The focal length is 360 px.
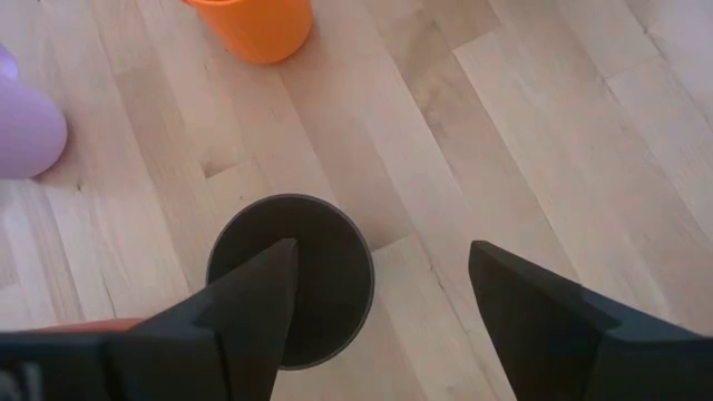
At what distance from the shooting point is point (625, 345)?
5.4cm

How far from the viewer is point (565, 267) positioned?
0.26 metres

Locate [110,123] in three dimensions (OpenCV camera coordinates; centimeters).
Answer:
(-21.9, -6.9, 31.9)

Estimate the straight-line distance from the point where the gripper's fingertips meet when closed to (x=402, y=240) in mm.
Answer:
170

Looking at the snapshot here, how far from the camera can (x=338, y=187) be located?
0.29 m

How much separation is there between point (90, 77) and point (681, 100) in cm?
49.5

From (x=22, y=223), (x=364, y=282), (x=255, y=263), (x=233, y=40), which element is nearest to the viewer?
(x=255, y=263)

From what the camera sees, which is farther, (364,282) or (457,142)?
(457,142)

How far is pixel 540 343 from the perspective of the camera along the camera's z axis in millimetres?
74

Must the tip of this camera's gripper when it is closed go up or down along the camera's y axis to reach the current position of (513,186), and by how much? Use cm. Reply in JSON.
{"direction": "up", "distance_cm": 2.9}

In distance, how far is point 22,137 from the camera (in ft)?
0.91

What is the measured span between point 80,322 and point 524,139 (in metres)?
0.39

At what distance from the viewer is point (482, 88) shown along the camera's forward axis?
28.9cm

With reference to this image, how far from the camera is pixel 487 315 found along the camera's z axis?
0.10 meters

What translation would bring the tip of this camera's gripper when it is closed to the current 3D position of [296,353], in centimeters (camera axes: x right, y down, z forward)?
(-3.5, 4.5, 3.9)

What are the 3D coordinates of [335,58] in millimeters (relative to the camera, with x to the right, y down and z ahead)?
(-18, -120, 306)

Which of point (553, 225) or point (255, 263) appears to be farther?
point (553, 225)

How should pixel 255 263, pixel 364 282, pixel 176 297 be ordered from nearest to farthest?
1. pixel 255 263
2. pixel 364 282
3. pixel 176 297

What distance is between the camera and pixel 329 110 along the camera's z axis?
30.0cm

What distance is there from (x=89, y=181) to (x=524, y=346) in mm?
361

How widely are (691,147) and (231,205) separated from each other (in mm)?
355

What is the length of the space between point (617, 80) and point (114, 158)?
0.42m

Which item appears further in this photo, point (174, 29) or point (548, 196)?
point (174, 29)

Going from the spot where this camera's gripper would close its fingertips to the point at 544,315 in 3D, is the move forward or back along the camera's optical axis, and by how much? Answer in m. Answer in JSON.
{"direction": "back", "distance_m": 0.037}

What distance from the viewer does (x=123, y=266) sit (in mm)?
298

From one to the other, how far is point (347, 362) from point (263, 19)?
25.1 cm

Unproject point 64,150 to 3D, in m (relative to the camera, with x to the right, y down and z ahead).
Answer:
(-0.262, -0.044, 0.320)
